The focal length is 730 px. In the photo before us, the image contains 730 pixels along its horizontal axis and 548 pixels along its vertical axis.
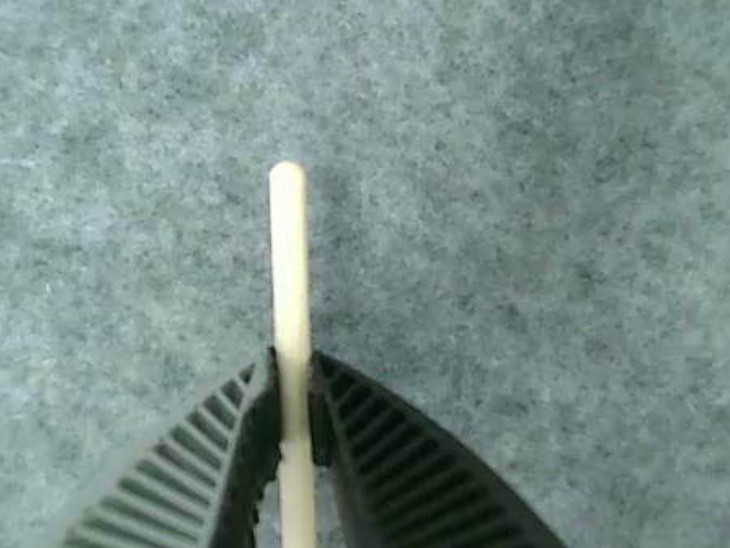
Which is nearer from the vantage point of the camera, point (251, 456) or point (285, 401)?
point (251, 456)

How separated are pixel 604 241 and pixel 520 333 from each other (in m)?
0.025

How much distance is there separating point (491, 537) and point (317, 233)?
7.3 centimetres

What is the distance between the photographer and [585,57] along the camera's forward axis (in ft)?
0.474

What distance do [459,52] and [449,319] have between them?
5.1cm

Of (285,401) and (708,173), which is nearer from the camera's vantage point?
(285,401)

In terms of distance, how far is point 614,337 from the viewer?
0.150 metres

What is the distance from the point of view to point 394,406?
0.351 ft

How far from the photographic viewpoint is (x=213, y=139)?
136mm

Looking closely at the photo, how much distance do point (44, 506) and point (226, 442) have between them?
0.196ft

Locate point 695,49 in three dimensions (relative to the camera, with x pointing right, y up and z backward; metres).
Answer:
(0.066, 0.045, -0.147)

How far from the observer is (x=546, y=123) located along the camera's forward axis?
14.5 cm

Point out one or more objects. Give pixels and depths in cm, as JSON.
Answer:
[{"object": "single chopstick", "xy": [286, 259], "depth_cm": 12.2}]

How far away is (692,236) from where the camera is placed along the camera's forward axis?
151 mm

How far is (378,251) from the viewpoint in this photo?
14.1 cm

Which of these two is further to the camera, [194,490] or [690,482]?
[690,482]

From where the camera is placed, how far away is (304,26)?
136 millimetres

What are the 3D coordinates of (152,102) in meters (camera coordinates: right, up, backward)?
(-0.039, 0.031, -0.133)
